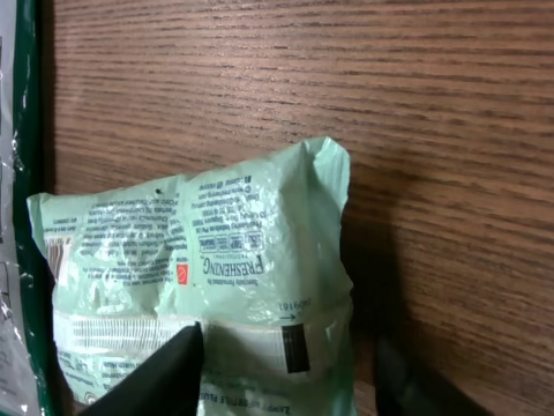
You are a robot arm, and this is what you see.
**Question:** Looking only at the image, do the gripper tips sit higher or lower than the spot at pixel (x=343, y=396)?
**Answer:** higher

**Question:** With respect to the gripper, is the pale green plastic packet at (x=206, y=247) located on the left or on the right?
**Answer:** left

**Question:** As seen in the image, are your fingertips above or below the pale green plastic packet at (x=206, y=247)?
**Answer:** below

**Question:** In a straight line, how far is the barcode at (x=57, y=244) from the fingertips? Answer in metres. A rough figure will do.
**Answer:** 0.07 metres

